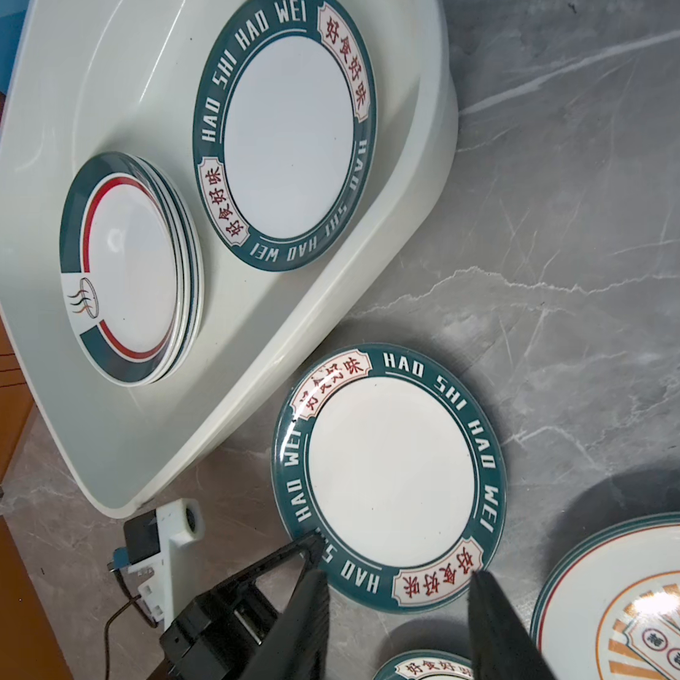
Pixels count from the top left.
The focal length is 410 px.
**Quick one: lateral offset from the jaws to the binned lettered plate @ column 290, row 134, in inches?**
Just about 3.0 inches to the left.

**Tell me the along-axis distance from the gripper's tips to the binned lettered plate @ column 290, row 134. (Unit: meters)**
I'd say 0.284 meters.

